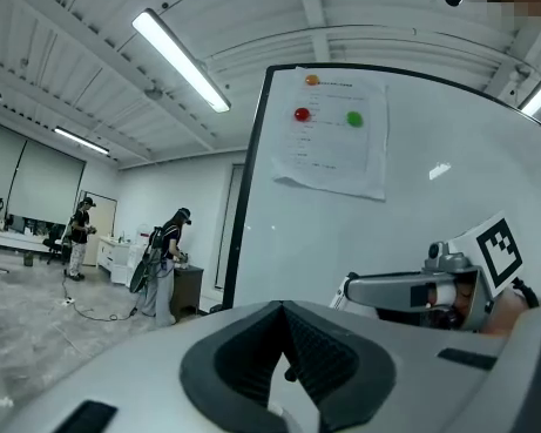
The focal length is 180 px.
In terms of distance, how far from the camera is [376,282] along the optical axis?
151mm

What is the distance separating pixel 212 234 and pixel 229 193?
0.737 meters

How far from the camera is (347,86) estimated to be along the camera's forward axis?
32.7 centimetres

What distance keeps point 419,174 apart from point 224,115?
8.785ft

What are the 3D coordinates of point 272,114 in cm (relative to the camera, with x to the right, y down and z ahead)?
(0.3, -22.3, 35.5)

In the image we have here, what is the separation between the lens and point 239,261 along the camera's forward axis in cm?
31.0

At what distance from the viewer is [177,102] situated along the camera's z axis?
6.872 ft

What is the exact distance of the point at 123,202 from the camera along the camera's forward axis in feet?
12.680

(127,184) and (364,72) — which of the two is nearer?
(364,72)

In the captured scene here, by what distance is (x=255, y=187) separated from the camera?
329 mm

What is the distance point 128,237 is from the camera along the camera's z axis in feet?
11.685

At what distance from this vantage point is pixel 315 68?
1.181 ft

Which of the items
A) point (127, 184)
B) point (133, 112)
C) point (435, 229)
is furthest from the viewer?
point (127, 184)

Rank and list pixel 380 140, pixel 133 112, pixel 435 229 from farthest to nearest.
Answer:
1. pixel 133 112
2. pixel 380 140
3. pixel 435 229

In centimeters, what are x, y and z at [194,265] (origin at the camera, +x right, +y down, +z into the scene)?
(-129.7, 83.5, 283.9)

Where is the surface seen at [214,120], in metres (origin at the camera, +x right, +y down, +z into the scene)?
(-0.876, -1.477, 2.477)

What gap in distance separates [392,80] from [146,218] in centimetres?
435.8

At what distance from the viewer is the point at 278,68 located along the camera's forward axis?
0.387 meters

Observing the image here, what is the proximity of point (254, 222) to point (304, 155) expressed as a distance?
0.156 meters

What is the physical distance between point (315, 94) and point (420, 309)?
424 mm

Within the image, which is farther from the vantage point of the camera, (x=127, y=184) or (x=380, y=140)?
(x=127, y=184)

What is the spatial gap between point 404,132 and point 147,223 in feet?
14.066
